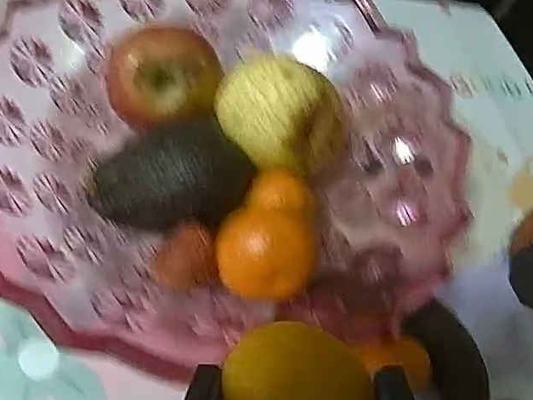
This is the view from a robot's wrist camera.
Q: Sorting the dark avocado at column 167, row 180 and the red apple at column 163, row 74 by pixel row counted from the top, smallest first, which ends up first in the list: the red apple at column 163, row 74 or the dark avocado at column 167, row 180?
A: the red apple
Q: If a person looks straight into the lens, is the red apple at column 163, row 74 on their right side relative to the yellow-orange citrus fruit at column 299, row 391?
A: yes
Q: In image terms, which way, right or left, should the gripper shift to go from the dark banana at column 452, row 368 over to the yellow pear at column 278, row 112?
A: left
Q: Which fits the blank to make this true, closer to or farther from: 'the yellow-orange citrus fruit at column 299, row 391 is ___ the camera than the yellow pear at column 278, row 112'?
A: closer to
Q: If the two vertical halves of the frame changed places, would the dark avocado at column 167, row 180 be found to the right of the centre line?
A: yes
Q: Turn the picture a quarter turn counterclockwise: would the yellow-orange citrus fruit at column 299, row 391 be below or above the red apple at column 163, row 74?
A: above
